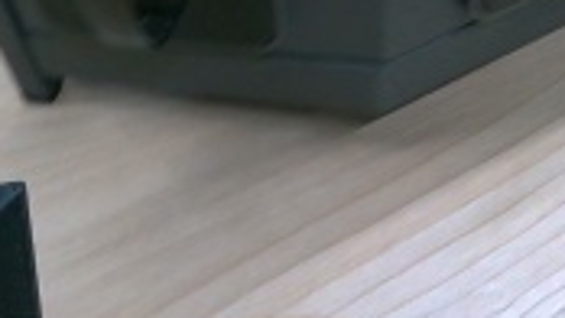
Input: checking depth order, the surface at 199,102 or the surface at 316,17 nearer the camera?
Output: the surface at 316,17
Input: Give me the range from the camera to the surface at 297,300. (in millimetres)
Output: about 194 mm
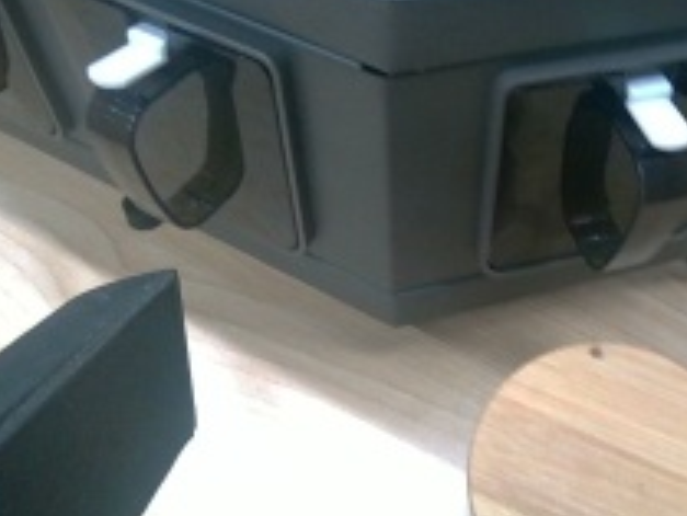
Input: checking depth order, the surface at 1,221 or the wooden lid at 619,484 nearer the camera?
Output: the wooden lid at 619,484
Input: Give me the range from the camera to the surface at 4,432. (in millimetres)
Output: about 64 mm
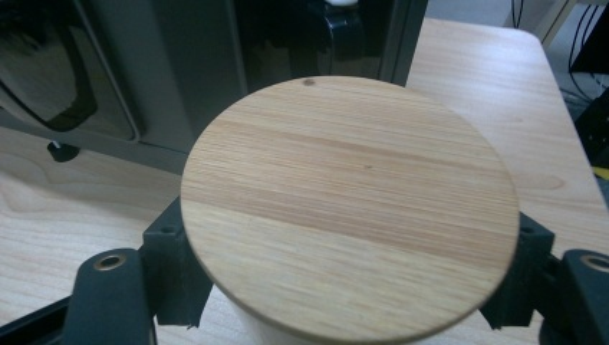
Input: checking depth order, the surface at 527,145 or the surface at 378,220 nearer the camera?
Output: the surface at 378,220
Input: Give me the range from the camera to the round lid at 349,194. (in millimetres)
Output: about 69 mm
